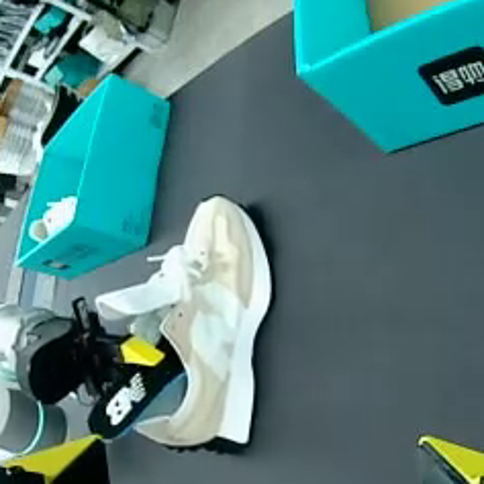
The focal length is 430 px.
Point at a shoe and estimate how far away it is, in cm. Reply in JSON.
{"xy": [205, 301], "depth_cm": 43.4}
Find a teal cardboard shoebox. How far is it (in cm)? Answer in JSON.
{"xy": [468, 9], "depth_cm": 21.4}
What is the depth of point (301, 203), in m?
0.467
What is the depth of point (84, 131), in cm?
83.8
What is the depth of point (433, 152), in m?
0.363
